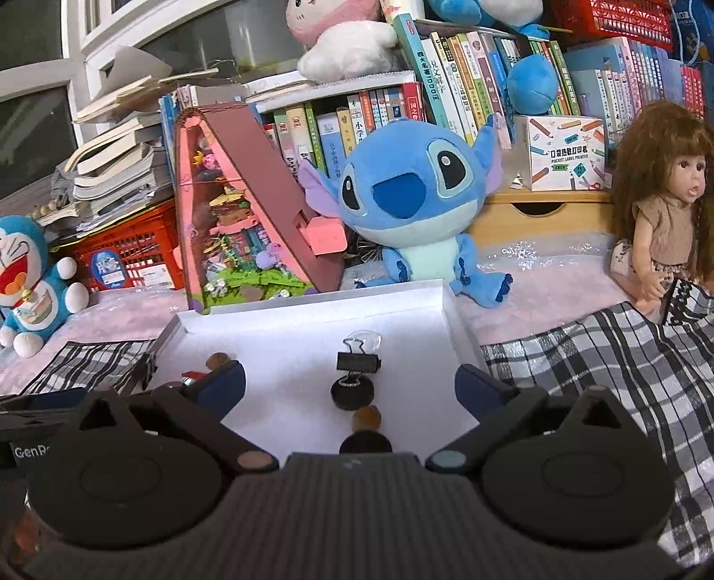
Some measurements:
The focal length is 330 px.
Depth comparison between the point at (248, 385) and the point at (555, 420): which is farther?
point at (248, 385)
in the picture how much farther away the point at (209, 263) is than the point at (520, 404)
I need it in millimetres. Digits only.
292
Find the real distance, not the image one, between the point at (558, 68) and the point at (555, 420). I need it in millimetres. Digits only.
475
What's the depth of the point at (558, 68) in this frame, in millimetres? Digits only.
319
Depth check: which is nearer the camera, the point at (498, 35) or the point at (628, 400)?
point at (628, 400)
In the actual world, the point at (628, 400) is how far from the point at (209, 263), in millimetres? Digits only.
433
Compute the norm of the vector from the point at (520, 404) to the point at (498, 35). I need it in millimetres. Digits only.
467
